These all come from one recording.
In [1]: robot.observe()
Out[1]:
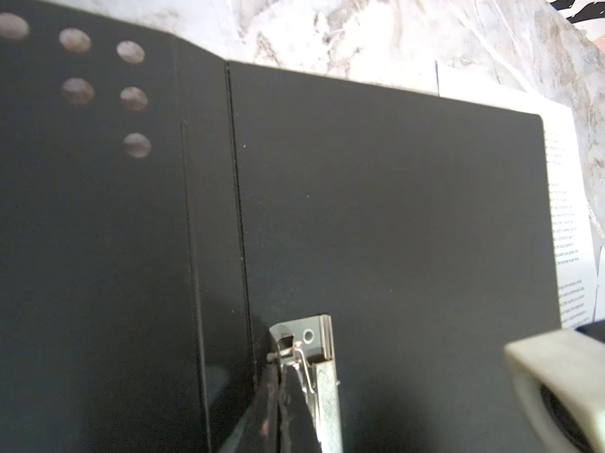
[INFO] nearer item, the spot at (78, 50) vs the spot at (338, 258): spot at (78, 50)
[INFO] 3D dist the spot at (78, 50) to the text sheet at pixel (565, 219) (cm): 35
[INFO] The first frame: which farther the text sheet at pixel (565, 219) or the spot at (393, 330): text sheet at pixel (565, 219)
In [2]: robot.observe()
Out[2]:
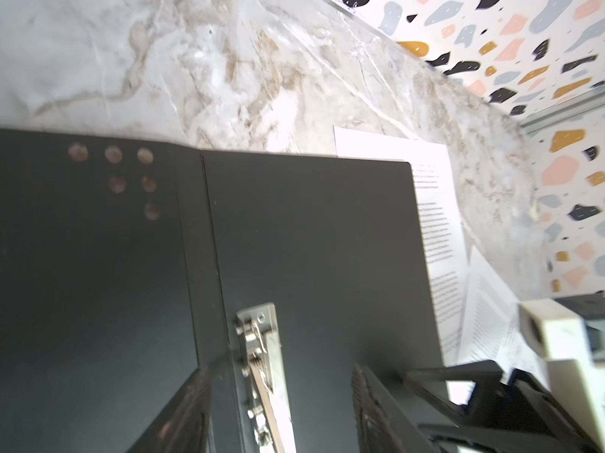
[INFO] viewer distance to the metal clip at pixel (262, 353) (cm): 16
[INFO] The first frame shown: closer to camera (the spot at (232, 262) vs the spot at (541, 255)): spot at (232, 262)
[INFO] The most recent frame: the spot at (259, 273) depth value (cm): 17
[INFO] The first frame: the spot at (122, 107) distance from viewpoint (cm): 8
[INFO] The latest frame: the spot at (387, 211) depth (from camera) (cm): 27
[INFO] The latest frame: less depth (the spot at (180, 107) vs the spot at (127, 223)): spot at (127, 223)
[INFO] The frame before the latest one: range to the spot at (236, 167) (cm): 10
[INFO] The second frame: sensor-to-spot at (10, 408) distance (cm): 9
